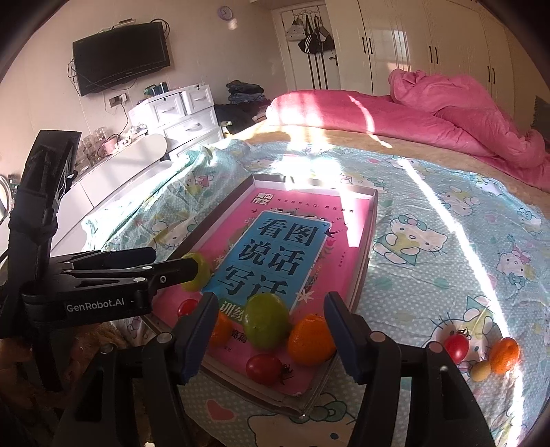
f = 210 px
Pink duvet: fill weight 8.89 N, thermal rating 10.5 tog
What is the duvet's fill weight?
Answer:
The duvet's fill weight is 8.89 N.
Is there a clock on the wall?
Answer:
Yes, there is a small round clock high on the wall.
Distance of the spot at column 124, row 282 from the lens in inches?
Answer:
3.6 inches
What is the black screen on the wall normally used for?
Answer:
Watching TV or videos
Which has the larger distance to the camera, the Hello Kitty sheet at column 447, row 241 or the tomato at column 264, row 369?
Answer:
the Hello Kitty sheet
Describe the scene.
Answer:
A robot gripper is held over a bed with a patterned blue sheet, where a shallow pink-lined box holds several round fruits or vegetables. A few more lie on the sheet to the right. Behind are a bunched-up pink cover, pale cupboards, white drawers and a wall-mounted screen.
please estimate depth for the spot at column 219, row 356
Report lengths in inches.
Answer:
7.1 inches
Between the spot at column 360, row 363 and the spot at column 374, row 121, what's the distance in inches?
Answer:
29.6 inches
